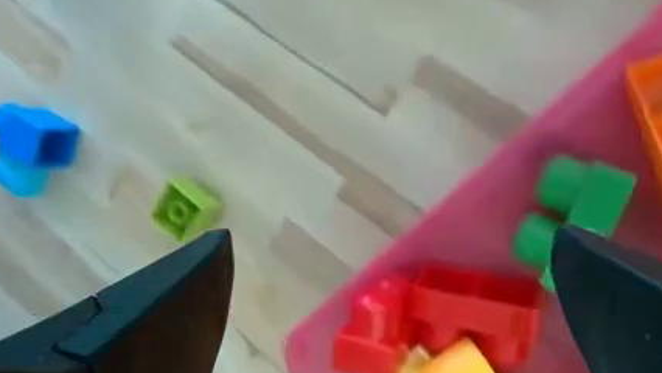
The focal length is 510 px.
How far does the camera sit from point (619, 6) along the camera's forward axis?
9.44 inches

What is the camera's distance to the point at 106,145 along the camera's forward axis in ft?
1.231

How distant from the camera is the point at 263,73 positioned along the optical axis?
320 mm

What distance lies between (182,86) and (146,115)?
3.7cm

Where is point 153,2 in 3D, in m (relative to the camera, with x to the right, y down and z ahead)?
(-0.121, -0.126, 0.347)

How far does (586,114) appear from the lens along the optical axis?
25.0 cm

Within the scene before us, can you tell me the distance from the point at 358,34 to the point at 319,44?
0.025m

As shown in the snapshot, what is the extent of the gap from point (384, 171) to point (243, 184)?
96mm

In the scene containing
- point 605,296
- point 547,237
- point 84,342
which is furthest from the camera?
point 547,237

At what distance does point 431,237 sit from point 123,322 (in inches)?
9.30

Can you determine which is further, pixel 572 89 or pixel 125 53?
pixel 125 53

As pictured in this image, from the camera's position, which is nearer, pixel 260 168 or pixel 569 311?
pixel 569 311

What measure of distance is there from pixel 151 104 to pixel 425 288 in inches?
8.91

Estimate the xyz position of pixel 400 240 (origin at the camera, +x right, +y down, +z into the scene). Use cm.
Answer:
(4.1, 3.1, 29.6)

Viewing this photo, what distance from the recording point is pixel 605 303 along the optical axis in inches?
3.38

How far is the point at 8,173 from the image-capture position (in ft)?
1.257

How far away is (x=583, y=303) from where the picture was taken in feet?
0.304

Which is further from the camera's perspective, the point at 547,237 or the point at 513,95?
the point at 513,95

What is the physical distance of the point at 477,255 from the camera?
0.915 ft

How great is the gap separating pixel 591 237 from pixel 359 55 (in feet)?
0.720

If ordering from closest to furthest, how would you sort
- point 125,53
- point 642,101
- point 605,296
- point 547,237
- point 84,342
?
1. point 84,342
2. point 605,296
3. point 642,101
4. point 547,237
5. point 125,53

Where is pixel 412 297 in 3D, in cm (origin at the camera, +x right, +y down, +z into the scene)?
(4.2, 5.6, 25.8)

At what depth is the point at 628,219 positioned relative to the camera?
0.247m
